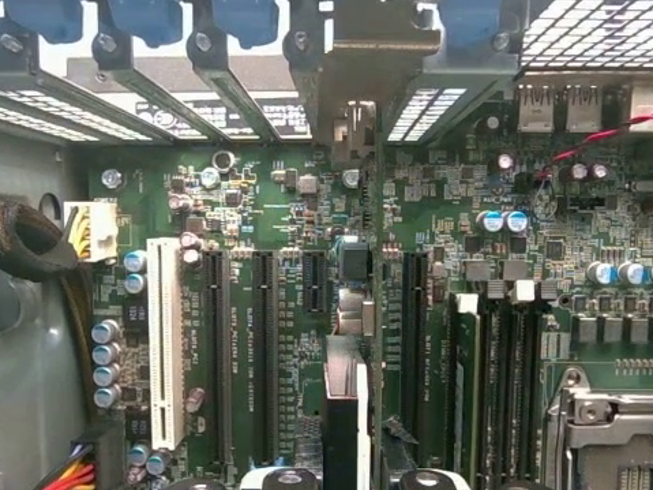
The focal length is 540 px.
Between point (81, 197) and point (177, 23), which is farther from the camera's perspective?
point (81, 197)

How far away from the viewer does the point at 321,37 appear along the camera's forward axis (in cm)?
11.0

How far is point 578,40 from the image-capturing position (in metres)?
0.16

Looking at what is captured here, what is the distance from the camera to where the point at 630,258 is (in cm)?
21.9

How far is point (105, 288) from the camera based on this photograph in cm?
22.5

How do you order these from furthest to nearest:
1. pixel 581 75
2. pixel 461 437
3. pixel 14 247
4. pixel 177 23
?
pixel 461 437 → pixel 581 75 → pixel 14 247 → pixel 177 23

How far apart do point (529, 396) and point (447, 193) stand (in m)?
0.09

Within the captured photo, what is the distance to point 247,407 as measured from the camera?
0.23 metres

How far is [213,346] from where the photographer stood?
0.22 metres

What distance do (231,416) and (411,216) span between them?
0.373 feet

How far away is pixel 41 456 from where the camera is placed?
0.651 feet

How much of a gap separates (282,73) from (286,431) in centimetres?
15.8

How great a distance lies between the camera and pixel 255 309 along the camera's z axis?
8.75 inches

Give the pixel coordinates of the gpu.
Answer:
[344, 481]

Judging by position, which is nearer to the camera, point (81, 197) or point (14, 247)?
point (14, 247)

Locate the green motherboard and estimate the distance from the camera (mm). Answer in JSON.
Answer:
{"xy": [460, 219], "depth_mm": 220}

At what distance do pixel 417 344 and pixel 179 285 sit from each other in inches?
3.99

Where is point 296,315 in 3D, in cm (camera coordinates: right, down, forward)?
(-1.3, 3.0, 22.4)

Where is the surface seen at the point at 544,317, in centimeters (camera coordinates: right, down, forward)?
(9.0, 3.0, 22.0)
